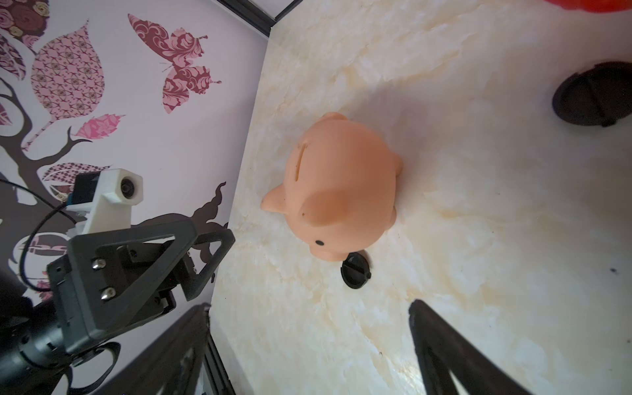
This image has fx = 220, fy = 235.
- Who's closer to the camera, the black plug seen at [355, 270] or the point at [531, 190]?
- The point at [531, 190].
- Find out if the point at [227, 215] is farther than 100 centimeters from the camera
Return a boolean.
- False
